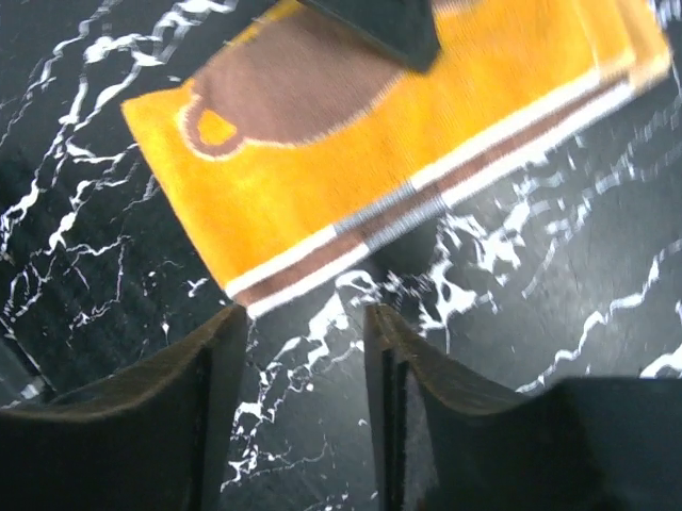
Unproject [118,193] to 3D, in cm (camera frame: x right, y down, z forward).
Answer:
(-14.0, -3.9, 28.7)

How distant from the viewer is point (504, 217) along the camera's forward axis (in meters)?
0.238

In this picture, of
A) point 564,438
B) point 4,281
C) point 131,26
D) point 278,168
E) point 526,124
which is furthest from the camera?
point 4,281

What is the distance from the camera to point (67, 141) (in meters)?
0.293

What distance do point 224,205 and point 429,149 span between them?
0.376 feet

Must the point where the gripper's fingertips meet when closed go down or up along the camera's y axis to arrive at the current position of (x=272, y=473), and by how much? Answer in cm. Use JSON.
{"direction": "down", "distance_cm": 11.2}

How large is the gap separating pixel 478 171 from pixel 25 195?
29.0 cm

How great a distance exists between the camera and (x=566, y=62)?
0.700 feet

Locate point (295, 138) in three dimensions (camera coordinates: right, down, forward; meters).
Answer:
(-0.024, -0.062, 0.247)

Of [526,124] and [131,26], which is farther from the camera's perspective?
[131,26]

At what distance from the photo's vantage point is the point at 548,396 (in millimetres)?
41

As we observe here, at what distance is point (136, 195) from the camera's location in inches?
11.18

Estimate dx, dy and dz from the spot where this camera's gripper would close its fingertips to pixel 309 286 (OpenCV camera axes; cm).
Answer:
(-0.6, -0.1, 11.3)

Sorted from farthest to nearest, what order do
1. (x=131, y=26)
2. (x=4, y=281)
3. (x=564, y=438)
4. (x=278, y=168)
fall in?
1. (x=4, y=281)
2. (x=131, y=26)
3. (x=278, y=168)
4. (x=564, y=438)

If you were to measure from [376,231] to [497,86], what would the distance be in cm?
9.1

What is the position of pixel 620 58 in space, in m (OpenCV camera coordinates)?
(0.126, -0.089, 0.210)

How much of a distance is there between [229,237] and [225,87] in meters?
0.084

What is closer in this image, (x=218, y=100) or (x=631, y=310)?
(x=631, y=310)

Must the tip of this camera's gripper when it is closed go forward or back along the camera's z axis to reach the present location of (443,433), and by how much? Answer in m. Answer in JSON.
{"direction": "back", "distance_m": 0.089}

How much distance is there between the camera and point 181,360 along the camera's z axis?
9.3 cm

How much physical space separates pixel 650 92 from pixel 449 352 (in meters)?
0.159

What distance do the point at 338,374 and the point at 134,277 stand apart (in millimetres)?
142

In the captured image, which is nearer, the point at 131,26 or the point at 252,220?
the point at 252,220

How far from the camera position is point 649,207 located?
8.78 inches

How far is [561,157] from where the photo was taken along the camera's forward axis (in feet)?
0.756

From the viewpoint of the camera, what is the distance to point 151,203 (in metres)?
0.282

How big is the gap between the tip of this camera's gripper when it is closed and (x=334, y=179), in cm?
11.2
